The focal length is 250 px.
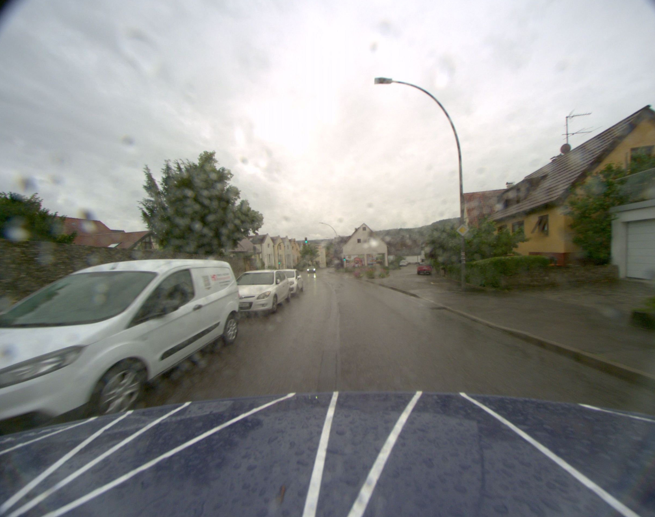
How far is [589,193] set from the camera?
9.92 meters

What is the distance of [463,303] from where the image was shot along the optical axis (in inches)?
347

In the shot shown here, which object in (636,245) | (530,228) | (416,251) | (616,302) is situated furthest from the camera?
(416,251)

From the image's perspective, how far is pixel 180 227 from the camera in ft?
43.2

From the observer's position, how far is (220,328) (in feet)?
15.0

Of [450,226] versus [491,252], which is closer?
[491,252]

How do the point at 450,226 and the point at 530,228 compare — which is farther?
the point at 450,226

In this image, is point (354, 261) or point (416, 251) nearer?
point (354, 261)

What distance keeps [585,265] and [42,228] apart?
112ft

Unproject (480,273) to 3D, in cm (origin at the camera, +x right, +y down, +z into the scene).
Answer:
(730, 73, 1146)

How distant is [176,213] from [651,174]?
20753mm

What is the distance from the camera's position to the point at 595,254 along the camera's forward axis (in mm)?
9882

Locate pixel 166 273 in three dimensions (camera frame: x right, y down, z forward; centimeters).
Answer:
(-239, 24, 376)

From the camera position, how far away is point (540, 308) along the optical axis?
7.14 m

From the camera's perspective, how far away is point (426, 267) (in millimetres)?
30850

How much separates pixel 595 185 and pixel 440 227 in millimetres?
8630

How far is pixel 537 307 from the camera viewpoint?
729 cm

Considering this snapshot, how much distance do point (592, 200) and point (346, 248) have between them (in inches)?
1596

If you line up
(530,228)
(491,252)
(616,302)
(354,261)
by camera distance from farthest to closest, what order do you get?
(354,261) > (530,228) > (491,252) > (616,302)

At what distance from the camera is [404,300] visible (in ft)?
35.0

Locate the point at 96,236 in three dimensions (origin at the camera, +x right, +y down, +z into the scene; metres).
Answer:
(-27.36, -2.49, 30.52)

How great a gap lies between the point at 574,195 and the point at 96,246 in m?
40.7

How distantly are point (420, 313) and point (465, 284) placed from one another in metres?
8.96
